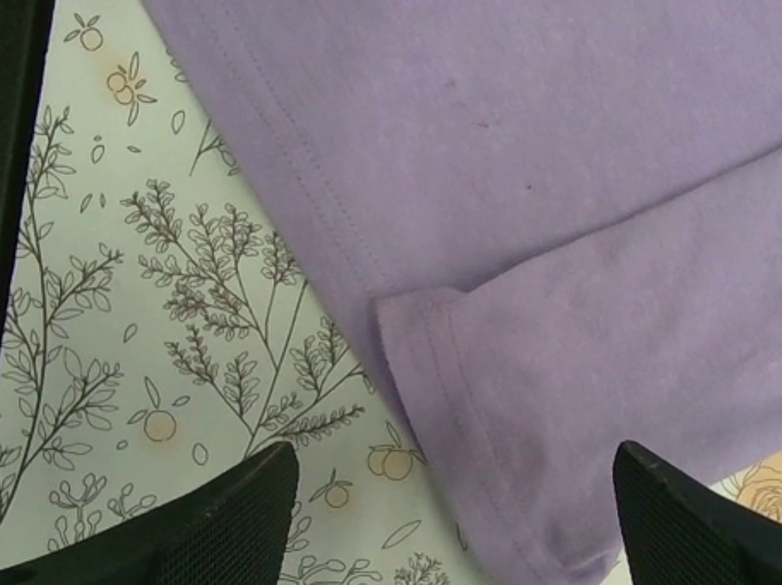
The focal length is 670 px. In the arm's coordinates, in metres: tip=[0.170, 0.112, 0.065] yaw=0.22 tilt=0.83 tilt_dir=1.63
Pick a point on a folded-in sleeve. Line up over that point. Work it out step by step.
Folded-in sleeve: pixel (700, 329)
Where the gripper would land: (427, 427)
Error right in the picture ≈ 0.089 m
Error up in the picture ≈ 0.028 m
Picture right, in the arm's axes = (cos(yaw), sin(yaw)) = (cos(0.22), sin(0.22)) = (0.976, 0.218)
Picture up, in the arm's axes = (-sin(yaw), cos(yaw)) = (-0.218, 0.976)
Move = error right × picture right + error up × picture up = 0.089 × (0.976, 0.218) + 0.028 × (-0.218, 0.976) = (0.081, 0.047) m
Goal = tip + move = (0.170, 0.112) + (0.081, 0.047) = (0.251, 0.159) m
Length of the move = √(0.081² + 0.047²) = 0.094 m
Lined up to begin with (within 0.02 m)? 0.094 ≥ 0.02, so no
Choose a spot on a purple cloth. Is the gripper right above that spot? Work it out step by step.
Purple cloth: pixel (673, 200)
Where the gripper would land: (427, 427)
Error right in the picture ≈ 0.078 m
Error up in the picture ≈ 0.069 m
Picture right, in the arm's axes = (cos(yaw), sin(yaw)) = (cos(0.22), sin(0.22)) = (0.976, 0.218)
Picture up, in the arm's axes = (-sin(yaw), cos(yaw)) = (-0.218, 0.976)
Move = error right × picture right + error up × picture up = 0.078 × (0.976, 0.218) + 0.069 × (-0.218, 0.976) = (0.061, 0.084) m
Goal = tip + move = (0.170, 0.112) + (0.061, 0.084) = (0.231, 0.196) m
Length of the move = √(0.061² + 0.084²) = 0.104 m
Lined up (within 0.02 m)? 0.104 ≥ 0.02, so no
